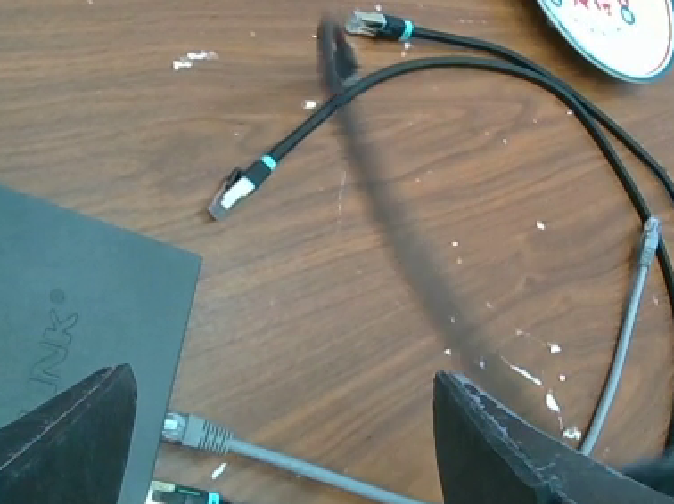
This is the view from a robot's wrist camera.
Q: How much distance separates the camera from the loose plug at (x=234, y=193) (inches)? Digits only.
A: 13.4
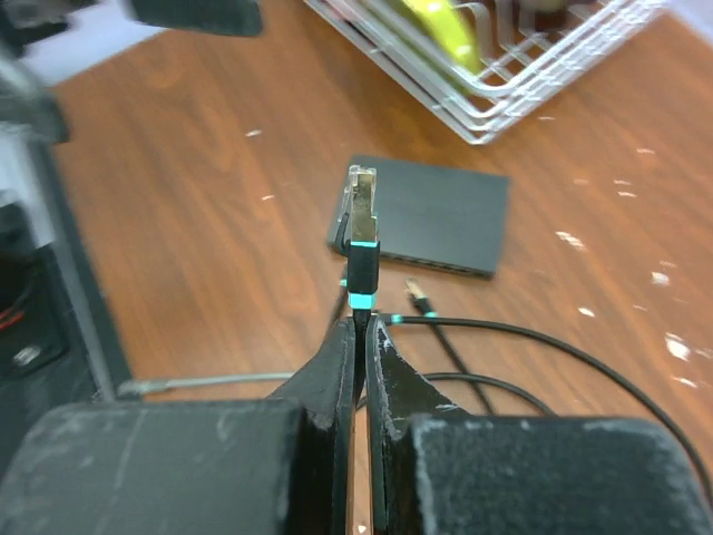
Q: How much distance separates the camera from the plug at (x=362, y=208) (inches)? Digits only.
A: 5.2
